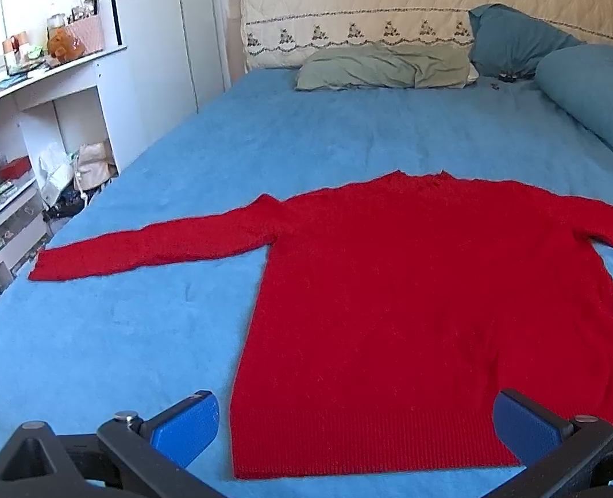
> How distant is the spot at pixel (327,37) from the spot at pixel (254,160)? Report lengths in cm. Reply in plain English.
The distance separating the spot at pixel (254,160) and the spot at pixel (327,37) is roughly 104.3 cm.
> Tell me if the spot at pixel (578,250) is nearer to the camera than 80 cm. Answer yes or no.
Yes
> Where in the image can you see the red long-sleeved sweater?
(417,300)
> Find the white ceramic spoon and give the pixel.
This photo doesn't show any white ceramic spoon.
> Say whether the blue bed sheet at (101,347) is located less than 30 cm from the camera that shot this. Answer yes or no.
No
